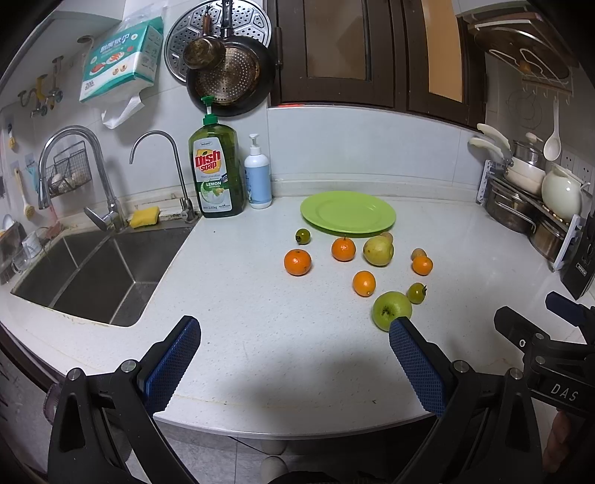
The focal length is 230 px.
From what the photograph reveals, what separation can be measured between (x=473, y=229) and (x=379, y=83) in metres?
0.492

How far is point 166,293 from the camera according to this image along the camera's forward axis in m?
0.330

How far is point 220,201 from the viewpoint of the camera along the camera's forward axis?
515 mm

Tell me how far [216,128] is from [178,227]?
277 mm

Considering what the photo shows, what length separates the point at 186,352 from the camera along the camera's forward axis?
0.087 m

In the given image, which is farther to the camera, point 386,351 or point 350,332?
point 350,332

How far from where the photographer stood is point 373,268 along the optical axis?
0.365 meters

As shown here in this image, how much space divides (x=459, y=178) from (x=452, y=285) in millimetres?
508

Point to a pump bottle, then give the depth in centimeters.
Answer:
(257,178), 52.3 centimeters

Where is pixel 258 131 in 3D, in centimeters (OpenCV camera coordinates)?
(-9.6, -31.9, 53.9)

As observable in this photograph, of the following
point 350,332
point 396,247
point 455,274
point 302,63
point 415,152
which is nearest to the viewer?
point 350,332

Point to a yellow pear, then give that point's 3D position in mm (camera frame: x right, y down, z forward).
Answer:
(378, 251), at (133, -2, 347)

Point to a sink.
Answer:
(86,268)

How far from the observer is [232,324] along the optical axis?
283 mm

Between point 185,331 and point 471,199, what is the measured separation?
894mm

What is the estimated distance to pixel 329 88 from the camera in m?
0.523

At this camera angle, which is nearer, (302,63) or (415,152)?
(302,63)

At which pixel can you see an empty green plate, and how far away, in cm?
(348, 213), 52.5 cm

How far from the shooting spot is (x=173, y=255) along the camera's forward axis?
1.964 feet

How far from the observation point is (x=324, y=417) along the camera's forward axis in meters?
0.182

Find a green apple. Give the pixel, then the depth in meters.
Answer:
(391,310), 0.242 meters

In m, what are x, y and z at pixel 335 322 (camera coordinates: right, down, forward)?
(0.053, 0.090, 0.281)
